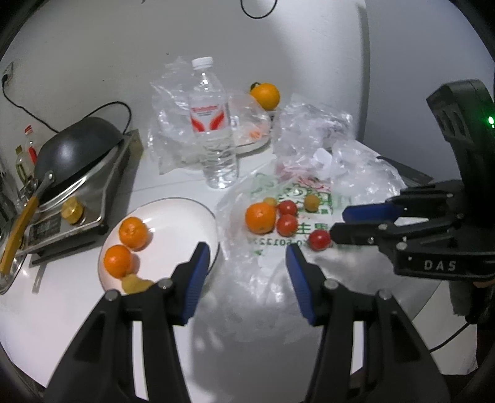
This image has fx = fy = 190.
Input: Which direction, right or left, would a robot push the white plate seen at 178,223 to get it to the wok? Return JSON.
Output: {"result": "left"}
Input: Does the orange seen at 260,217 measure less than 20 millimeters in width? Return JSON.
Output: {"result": false}
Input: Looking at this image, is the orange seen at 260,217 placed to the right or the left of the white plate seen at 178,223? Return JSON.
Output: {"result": "right"}
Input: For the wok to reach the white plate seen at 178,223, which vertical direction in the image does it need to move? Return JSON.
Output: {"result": "down"}
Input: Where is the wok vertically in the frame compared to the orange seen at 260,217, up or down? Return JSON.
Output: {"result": "up"}
